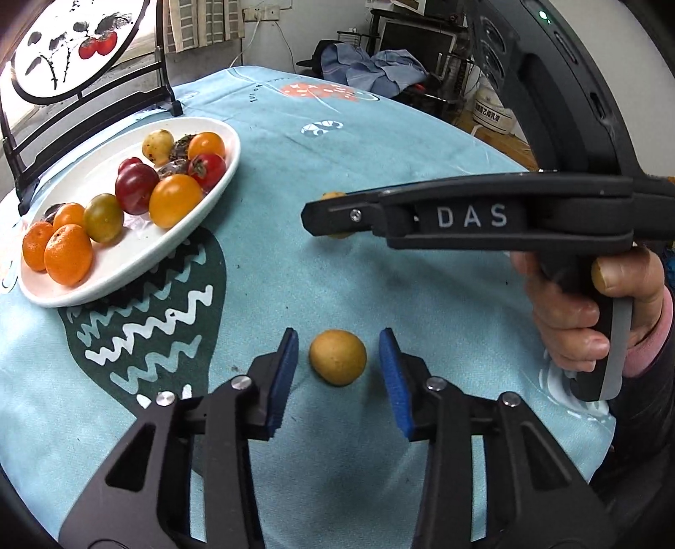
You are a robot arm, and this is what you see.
With the small yellow fruit at (338, 357) as zero, what's the depth of the tablecloth at (422, 139)? [centimetres]
Answer: approximately 18.2 cm
I'd like the distance from the camera to the point at (162, 83). [centimetres]
Answer: approximately 31.1 cm
Verify: the point at (199, 260) has smaller depth from the camera than the white oval plate at (126, 270). True or false?
Answer: false
the depth at the point at (330, 290)? [centimetres]
Answer: approximately 15.2 cm
How far away does the point at (175, 137) sit from the point where this was shot? [centimetres]
Answer: approximately 23.5 cm
